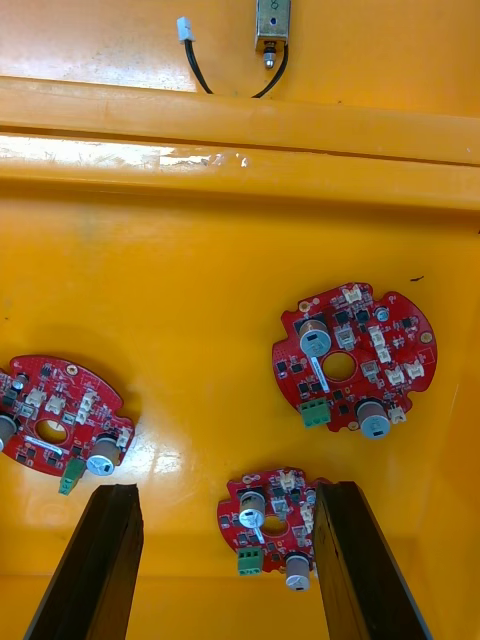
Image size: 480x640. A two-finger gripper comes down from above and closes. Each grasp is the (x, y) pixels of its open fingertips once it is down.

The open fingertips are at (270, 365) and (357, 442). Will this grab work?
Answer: Yes

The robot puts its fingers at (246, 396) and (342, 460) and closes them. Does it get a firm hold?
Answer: No

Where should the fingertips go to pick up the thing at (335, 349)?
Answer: [[271, 348], [416, 279]]

